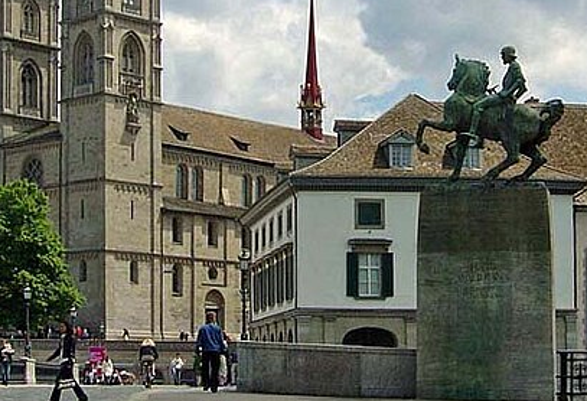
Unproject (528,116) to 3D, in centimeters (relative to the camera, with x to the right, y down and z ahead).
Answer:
(430, -154, 3083)

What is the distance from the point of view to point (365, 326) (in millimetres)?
69979

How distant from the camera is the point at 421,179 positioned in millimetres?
70631

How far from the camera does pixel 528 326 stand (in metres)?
29.9

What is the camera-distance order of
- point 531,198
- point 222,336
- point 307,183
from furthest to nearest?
point 307,183, point 222,336, point 531,198

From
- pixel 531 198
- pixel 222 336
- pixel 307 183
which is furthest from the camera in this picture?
pixel 307 183

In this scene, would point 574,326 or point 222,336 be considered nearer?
point 222,336

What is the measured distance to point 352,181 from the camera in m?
70.7

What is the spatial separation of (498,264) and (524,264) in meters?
0.46

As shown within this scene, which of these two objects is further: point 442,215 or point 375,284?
point 375,284

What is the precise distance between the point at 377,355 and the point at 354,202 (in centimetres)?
3930

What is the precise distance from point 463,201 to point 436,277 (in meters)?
1.45

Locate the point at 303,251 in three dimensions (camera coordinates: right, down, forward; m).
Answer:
(0.43, 2.14, 70.94)

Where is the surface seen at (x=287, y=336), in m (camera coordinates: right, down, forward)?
(-0.24, 5.89, 73.69)

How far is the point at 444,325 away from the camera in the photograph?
99.1 ft

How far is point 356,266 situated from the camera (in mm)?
70448

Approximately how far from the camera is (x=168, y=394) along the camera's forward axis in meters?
35.7

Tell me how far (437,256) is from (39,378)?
1600 inches

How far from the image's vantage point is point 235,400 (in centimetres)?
3052

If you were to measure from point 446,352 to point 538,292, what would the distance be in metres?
1.97

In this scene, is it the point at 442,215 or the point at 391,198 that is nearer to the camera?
the point at 442,215

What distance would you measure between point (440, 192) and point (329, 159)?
41.7 meters

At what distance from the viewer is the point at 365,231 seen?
2775 inches
